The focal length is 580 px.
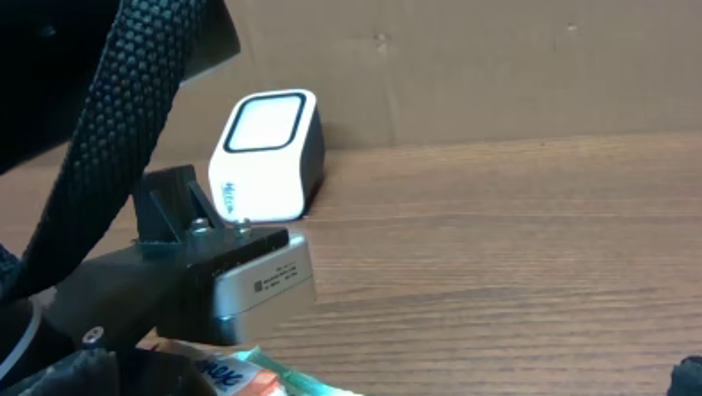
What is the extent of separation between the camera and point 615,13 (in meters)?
0.52

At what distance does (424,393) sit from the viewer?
1.088 feet

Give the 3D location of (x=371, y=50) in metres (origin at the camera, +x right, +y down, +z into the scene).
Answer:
(0.022, -0.156, 0.607)

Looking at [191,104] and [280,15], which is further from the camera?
[191,104]

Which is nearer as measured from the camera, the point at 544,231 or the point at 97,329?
the point at 97,329

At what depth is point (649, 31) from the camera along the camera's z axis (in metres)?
0.52

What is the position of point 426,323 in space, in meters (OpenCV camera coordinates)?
(0.050, 0.082, 0.383)

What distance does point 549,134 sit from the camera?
0.59 meters

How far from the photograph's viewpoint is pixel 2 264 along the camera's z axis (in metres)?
0.12

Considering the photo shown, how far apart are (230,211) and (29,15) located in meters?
0.46

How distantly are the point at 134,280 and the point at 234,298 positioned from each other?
0.089 feet

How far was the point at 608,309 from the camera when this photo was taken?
35.8cm

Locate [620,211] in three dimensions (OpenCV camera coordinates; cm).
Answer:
(21.7, 1.1, 45.1)

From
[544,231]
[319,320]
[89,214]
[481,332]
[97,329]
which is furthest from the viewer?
[544,231]

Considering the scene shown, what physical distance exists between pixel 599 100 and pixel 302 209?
1.032 ft

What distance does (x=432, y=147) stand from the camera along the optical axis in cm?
62.9

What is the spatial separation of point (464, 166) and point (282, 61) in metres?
0.24

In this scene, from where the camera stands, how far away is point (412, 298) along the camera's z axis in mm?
408

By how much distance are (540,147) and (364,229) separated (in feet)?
0.70

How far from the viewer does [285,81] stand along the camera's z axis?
655mm

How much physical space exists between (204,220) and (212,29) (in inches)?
4.13

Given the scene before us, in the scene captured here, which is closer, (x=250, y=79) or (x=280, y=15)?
(x=280, y=15)

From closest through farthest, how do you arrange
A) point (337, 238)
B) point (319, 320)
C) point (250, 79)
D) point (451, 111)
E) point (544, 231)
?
point (319, 320) → point (544, 231) → point (337, 238) → point (451, 111) → point (250, 79)
